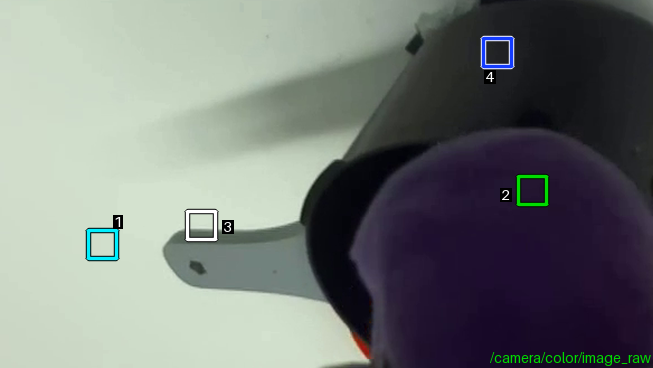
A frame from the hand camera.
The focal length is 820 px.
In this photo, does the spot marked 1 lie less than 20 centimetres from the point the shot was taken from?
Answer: Nope
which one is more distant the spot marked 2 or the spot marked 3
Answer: The spot marked 3
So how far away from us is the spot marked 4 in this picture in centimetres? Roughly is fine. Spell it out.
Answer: Twenty-three centimetres
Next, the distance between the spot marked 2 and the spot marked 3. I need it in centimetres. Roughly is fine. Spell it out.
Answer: Twenty-seven centimetres
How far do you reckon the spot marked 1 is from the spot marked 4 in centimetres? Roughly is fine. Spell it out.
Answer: Twenty-six centimetres
